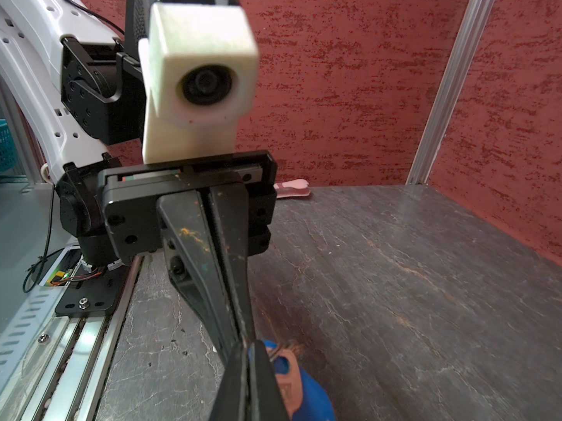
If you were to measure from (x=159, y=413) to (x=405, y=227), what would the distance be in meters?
0.519

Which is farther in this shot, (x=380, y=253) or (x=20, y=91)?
(x=380, y=253)

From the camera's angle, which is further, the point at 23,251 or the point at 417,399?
the point at 23,251

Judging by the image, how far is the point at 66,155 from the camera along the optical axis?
0.275 metres

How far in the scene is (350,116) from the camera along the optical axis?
70.8cm

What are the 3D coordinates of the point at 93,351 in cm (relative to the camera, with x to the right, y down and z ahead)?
(-21.0, 14.7, 26.5)

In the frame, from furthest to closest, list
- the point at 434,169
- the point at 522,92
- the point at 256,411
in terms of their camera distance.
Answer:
the point at 434,169
the point at 522,92
the point at 256,411

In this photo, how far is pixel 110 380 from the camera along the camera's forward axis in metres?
0.244

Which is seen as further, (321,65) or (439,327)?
(321,65)

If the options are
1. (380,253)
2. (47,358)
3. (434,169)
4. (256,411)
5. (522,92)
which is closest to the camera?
(256,411)

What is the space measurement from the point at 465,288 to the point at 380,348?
0.651 feet

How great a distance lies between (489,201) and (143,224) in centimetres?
75.7

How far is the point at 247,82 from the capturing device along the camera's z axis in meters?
0.093

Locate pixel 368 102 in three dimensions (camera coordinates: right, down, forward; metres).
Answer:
(0.217, -0.257, 0.702)

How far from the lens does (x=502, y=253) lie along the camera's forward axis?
0.532m

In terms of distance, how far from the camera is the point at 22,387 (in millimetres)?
222

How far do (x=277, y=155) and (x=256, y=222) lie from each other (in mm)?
545

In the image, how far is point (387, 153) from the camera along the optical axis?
2.587ft

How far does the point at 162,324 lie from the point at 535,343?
0.461 m

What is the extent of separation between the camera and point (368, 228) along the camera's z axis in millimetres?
556

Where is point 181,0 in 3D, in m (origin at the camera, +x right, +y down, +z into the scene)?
(-0.031, -0.060, 0.076)

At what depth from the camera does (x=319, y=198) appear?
2.122ft
